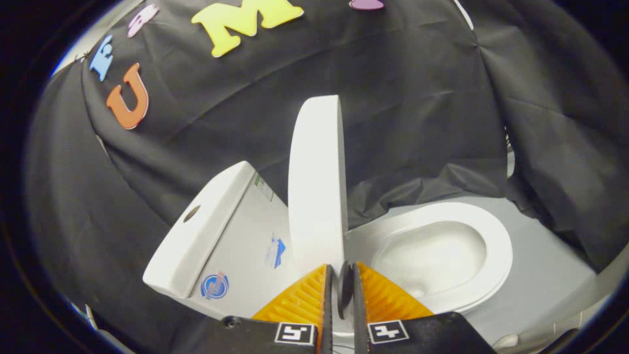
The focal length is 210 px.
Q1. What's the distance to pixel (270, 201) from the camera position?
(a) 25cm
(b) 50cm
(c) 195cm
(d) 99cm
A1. b

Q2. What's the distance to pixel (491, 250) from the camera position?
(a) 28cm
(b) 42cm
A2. a

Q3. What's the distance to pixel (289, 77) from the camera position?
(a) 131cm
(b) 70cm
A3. b

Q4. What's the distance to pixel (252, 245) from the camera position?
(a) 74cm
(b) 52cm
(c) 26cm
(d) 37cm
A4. d

